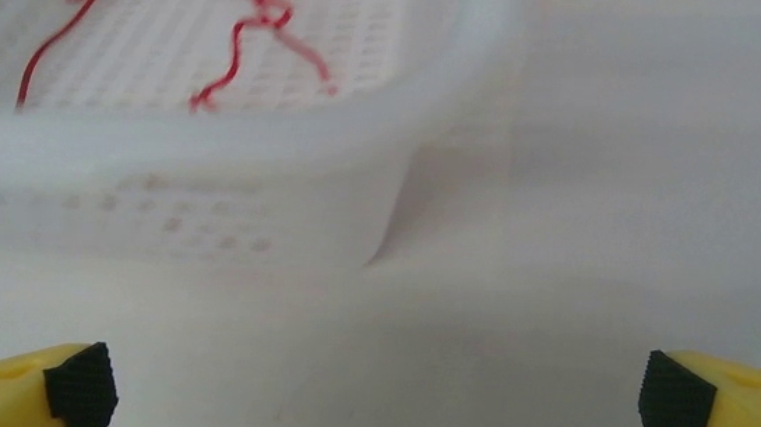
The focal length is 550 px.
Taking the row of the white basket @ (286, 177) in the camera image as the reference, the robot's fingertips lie below it.
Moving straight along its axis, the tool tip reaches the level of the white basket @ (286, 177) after 1.0cm.
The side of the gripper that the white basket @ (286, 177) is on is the left.
